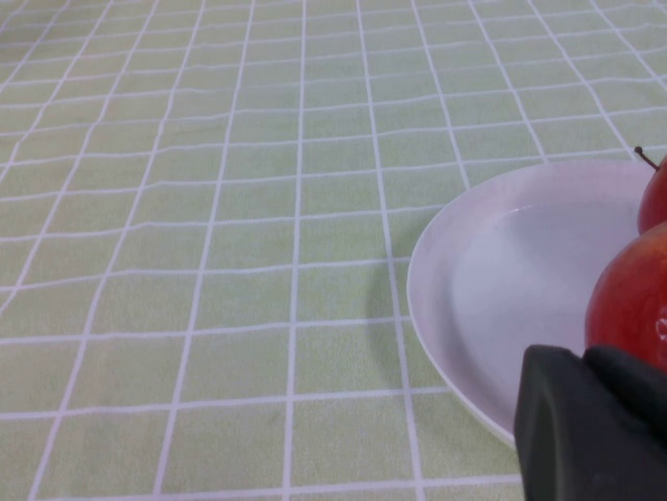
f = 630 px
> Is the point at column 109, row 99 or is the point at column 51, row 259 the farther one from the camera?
point at column 109, row 99
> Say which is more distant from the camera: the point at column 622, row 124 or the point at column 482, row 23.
point at column 482, row 23
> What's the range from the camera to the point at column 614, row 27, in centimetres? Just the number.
48.9
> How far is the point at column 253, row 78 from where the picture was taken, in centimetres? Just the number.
47.7
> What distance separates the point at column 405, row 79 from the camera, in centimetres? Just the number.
45.6
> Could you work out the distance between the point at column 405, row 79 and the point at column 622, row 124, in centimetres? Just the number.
14.9
